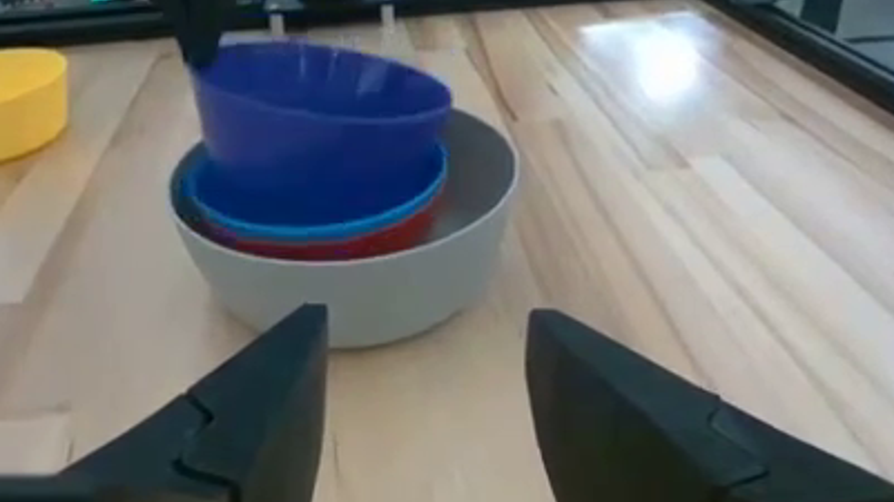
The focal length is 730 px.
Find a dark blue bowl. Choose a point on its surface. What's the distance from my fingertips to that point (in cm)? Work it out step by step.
Where the fingertips would meet: at (444, 333), depth ≈ 10.9 cm
Dark blue bowl: at (297, 139), depth ≈ 28.7 cm
Forward = object depth − fingertip depth = 28.7 − 10.9 = 17.8 cm
Right of the fingertips ≈ -4.1 cm
Down from the fingertips ≈ -4.6 cm
Distance = √(forward² + right² + down²) = √(17.8² + (-4.1)² + (-4.6)²) = 18.8 cm
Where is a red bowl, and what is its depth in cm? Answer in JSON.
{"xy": [402, 237], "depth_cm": 30.4}
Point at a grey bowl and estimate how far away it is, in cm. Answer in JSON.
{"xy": [395, 293], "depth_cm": 29.3}
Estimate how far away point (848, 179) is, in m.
0.41
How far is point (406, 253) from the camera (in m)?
0.28
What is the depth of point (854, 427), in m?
0.28
